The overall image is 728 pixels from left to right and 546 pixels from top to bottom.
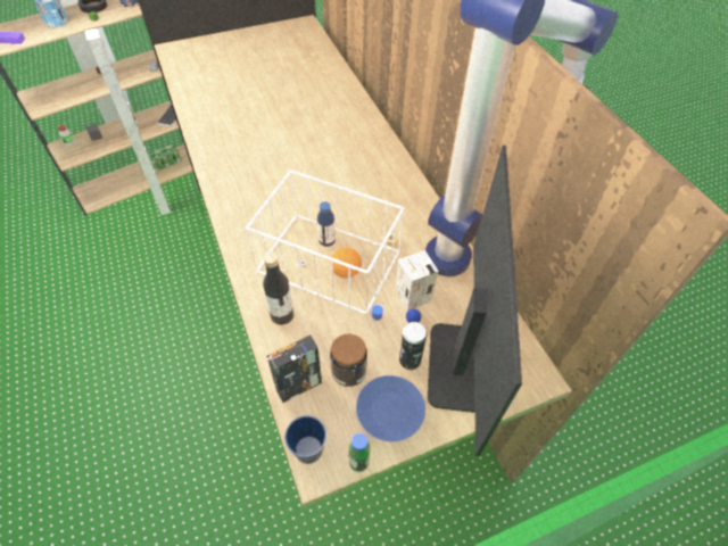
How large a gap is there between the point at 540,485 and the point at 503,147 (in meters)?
1.327

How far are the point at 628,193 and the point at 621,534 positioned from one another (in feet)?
4.441

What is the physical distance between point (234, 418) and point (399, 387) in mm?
1000

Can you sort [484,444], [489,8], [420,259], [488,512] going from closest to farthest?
1. [489,8]
2. [484,444]
3. [420,259]
4. [488,512]

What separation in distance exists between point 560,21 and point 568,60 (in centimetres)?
30.2

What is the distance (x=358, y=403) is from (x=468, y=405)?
24.3 cm

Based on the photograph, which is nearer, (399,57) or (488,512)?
(399,57)

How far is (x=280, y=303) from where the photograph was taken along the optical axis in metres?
1.223

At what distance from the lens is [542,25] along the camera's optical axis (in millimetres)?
951

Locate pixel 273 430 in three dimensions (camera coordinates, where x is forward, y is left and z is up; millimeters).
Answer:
(1944, 333, -580)

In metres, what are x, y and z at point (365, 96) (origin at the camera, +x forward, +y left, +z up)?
(1.865, -0.006, 0.624)

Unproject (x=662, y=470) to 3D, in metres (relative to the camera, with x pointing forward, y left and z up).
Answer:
(0.621, -0.351, -0.232)

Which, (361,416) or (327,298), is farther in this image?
(327,298)

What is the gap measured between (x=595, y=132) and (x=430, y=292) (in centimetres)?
52.8

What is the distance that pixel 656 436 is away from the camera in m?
1.953

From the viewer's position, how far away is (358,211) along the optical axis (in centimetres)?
153.3

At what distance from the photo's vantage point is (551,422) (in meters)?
1.445

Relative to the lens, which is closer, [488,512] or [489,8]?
[489,8]

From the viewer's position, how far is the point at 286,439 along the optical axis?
1043 millimetres

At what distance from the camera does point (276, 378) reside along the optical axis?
1.077 metres

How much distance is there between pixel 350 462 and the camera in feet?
3.496

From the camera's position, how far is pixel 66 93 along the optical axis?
2227mm

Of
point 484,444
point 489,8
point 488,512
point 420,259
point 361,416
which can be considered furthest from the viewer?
point 488,512
